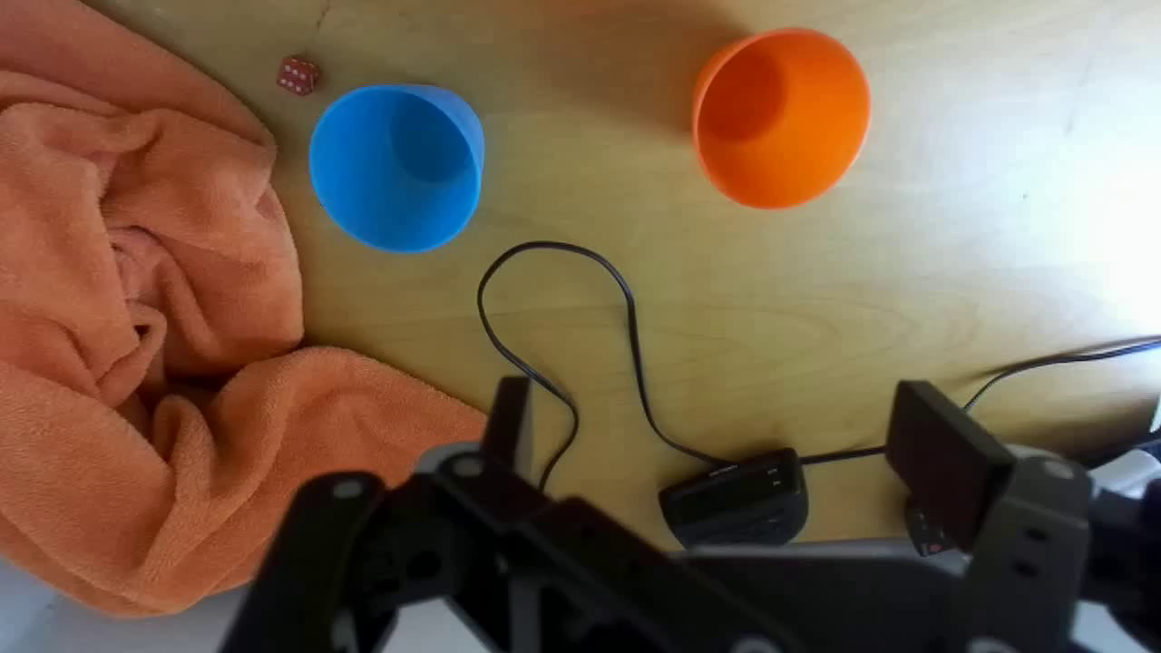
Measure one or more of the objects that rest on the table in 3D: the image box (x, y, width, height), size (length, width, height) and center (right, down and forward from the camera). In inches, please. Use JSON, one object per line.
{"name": "red die", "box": [278, 56, 41, 39], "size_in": [0.7, 0.6, 0.6], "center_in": [-5.8, -5.3, 14.0]}
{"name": "orange cup", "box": [692, 28, 178, 181], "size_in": [3.0, 2.5, 3.0], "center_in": [3.7, -4.2, 13.0]}
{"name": "blue cup", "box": [309, 85, 175, 168], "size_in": [3.0, 2.9, 3.2], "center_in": [-3.3, -3.5, 13.4]}

